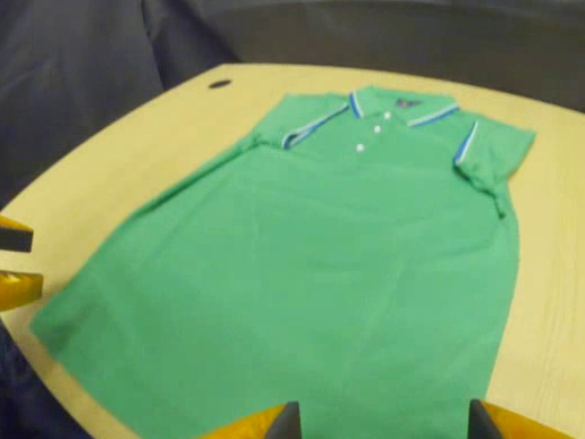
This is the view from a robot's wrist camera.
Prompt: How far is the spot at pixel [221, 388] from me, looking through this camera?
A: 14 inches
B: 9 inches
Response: B

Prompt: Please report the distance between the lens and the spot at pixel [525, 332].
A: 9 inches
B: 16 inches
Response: A

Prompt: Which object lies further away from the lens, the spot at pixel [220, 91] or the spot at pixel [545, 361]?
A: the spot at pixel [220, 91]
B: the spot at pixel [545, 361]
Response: A

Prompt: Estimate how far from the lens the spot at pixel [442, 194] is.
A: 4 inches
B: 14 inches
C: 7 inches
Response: B

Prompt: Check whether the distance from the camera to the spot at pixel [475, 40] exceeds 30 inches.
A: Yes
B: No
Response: B

